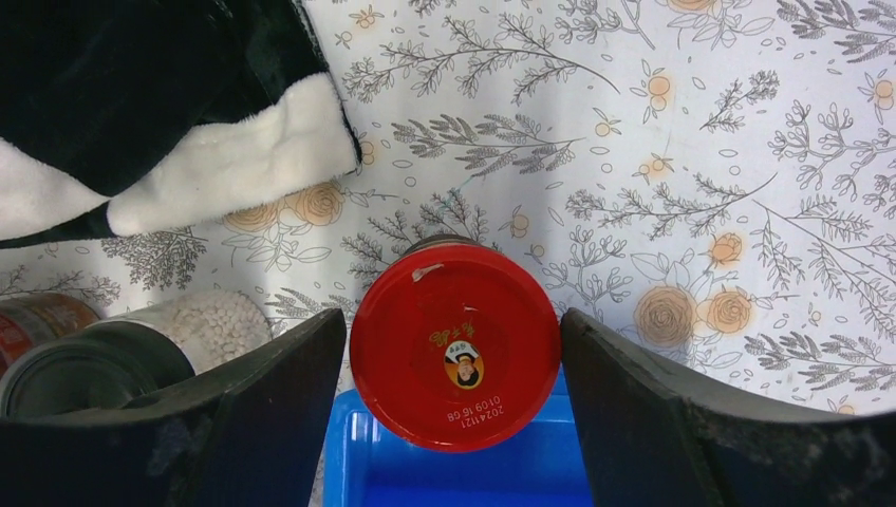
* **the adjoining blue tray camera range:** 28.1 cm
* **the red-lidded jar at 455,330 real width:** 6.3 cm
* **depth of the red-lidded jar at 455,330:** 13.8 cm
